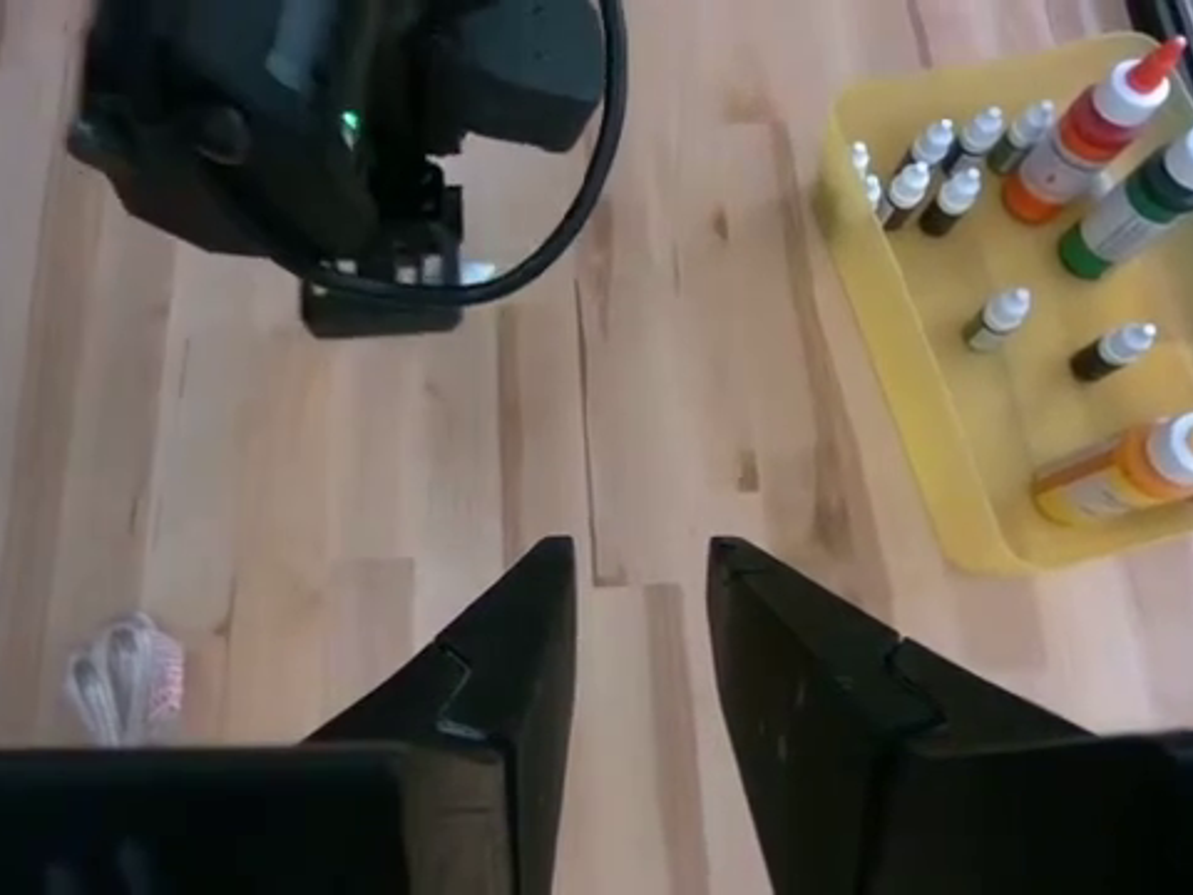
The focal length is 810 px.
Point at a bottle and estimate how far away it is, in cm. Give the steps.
Location: (1117, 103)
Endpoints: (1075, 103), (1122, 148)
Apparent size = √((1122 − 1075)² + (148 − 103)²) = 65 px
Actual size ≈ 3.1 cm
Depth = focal length × actual size ÷ apparent size = 810 × 3.1 ÷ 65 = 38.6 cm
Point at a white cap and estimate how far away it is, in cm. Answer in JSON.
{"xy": [908, 190], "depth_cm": 42.5}
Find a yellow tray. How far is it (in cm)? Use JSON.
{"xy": [995, 411], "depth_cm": 42.8}
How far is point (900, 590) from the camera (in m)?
0.401
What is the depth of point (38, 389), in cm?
42.4
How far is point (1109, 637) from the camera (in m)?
0.395
